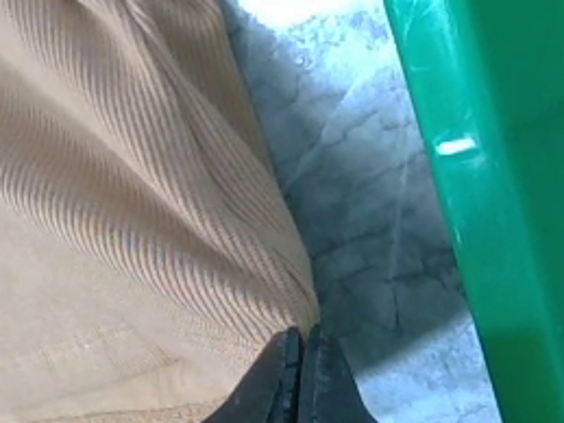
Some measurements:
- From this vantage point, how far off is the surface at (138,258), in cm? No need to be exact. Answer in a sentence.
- The surface at (138,258) appears at a camera distance of 20 cm.
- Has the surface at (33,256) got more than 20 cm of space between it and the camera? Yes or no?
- yes
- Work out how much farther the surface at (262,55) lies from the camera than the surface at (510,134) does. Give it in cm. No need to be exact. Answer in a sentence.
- From the viewpoint, the surface at (262,55) is farther than the surface at (510,134) by approximately 8 cm.
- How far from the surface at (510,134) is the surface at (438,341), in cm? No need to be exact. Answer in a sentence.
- The surface at (438,341) and the surface at (510,134) are 9 cm apart.
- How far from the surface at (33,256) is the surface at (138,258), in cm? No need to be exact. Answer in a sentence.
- The surface at (33,256) lies at a distance from the surface at (138,258) of about 6 cm.
